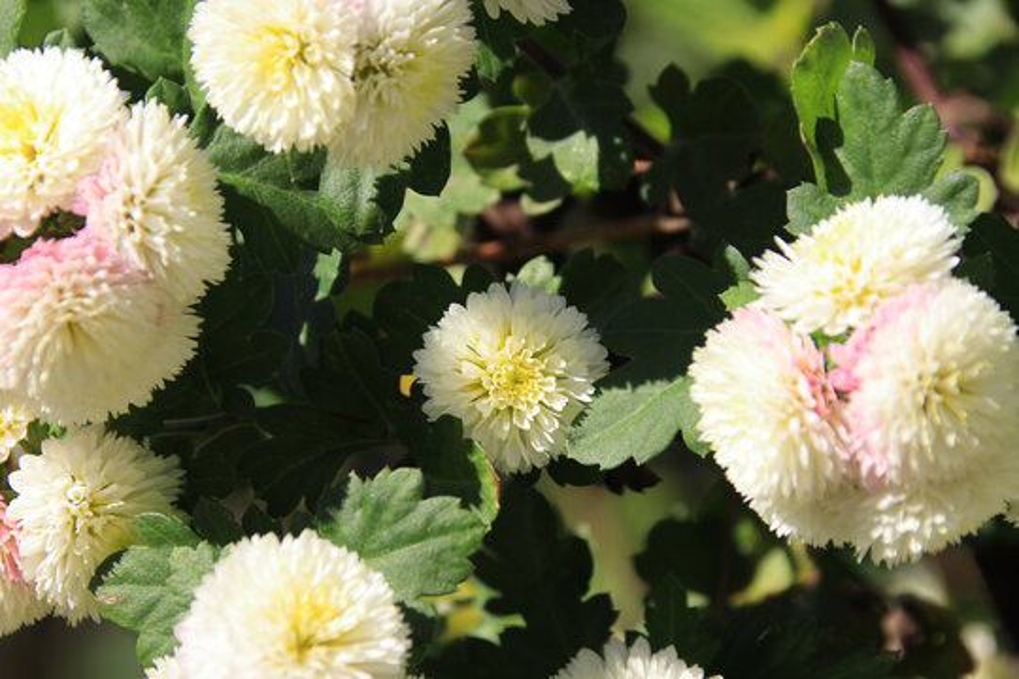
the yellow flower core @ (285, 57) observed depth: 34 centimetres.
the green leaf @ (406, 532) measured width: 3 centimetres.
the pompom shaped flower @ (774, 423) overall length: 5 centimetres.
